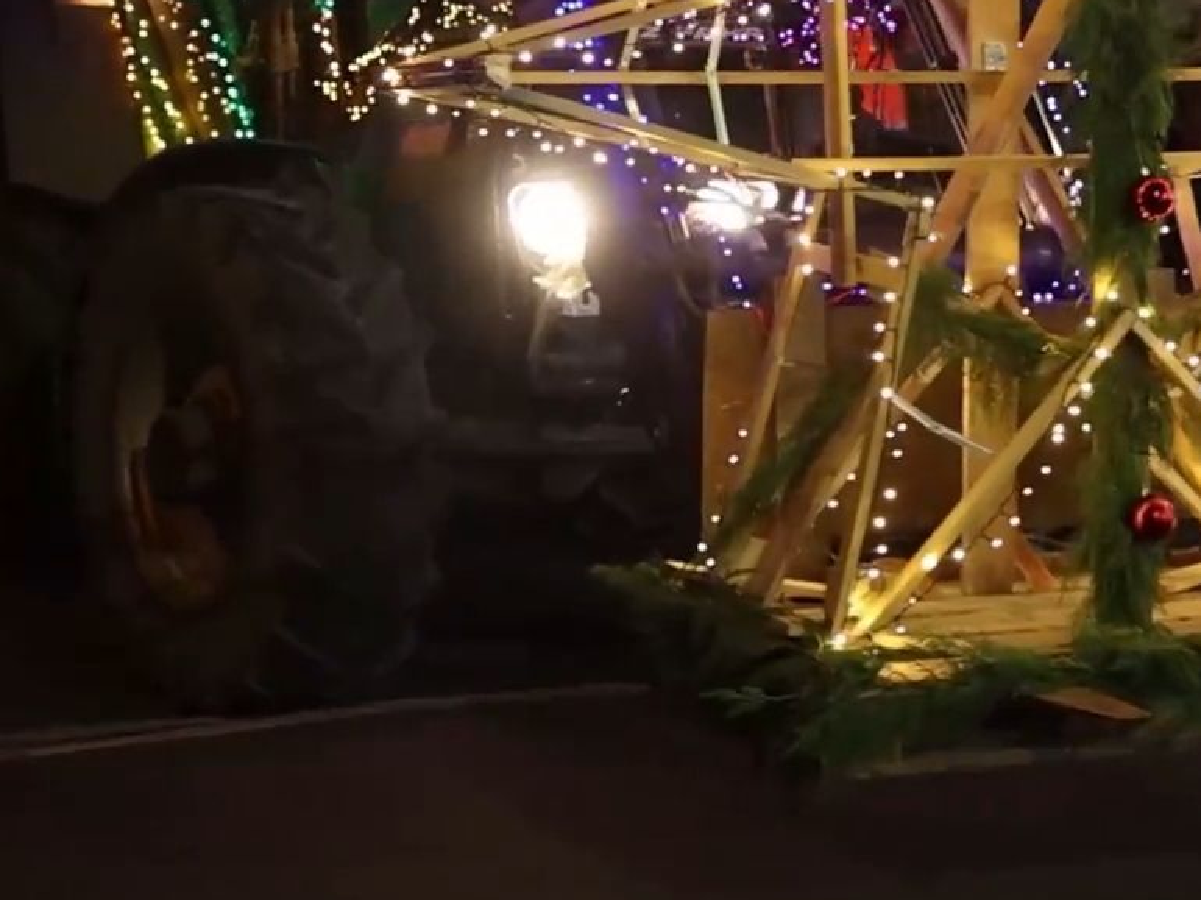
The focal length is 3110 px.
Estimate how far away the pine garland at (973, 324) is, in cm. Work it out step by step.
Opposite edges: (907, 332), (1063, 354)
Real size ≈ 31.7 cm
Size in the image = √((1063 − 907)² + (354 − 332)²) = 158 px
Depth = focal length × real size / size in the image = 3110 × 31.7 / 158 = 624.0 cm
